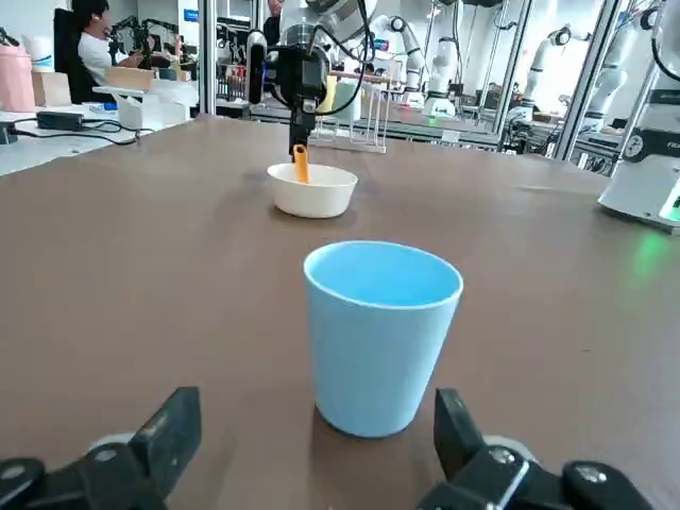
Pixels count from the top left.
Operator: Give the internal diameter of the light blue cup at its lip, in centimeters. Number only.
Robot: 7
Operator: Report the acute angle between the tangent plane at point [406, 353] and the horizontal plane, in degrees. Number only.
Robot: 83
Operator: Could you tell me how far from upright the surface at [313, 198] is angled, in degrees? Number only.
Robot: 12
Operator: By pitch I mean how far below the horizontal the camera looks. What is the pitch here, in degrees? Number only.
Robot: 23
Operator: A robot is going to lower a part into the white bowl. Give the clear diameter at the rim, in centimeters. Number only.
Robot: 11
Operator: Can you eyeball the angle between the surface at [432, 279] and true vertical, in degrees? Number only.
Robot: 14
